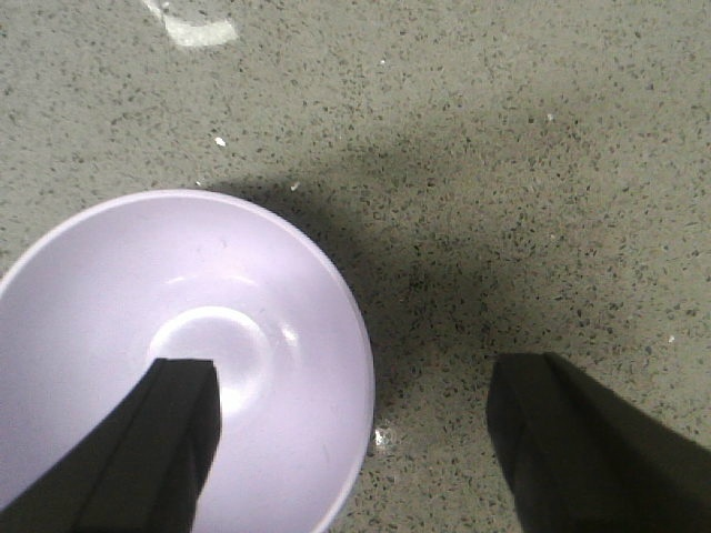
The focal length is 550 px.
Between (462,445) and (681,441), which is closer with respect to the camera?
(681,441)

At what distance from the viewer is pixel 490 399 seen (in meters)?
0.112

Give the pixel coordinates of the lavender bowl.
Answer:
(283, 322)

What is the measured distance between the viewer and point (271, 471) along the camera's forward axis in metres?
0.208

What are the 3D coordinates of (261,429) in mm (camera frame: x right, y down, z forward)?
(-39, 73, 223)

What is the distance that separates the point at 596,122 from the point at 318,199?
136mm

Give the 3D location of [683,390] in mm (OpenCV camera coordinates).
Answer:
(144, 63, 247)

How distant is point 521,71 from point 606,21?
4.9 cm

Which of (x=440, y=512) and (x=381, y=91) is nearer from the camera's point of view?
(x=440, y=512)

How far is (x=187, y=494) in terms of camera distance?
0.294 ft

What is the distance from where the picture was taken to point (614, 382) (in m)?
0.247

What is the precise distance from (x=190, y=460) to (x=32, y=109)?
231 mm

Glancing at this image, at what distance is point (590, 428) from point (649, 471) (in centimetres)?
1.5

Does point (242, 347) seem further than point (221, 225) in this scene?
Yes

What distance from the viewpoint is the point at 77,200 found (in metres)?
0.253

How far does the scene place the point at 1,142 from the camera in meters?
0.256

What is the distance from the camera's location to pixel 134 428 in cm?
8.6

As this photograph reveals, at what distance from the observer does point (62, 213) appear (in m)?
0.252
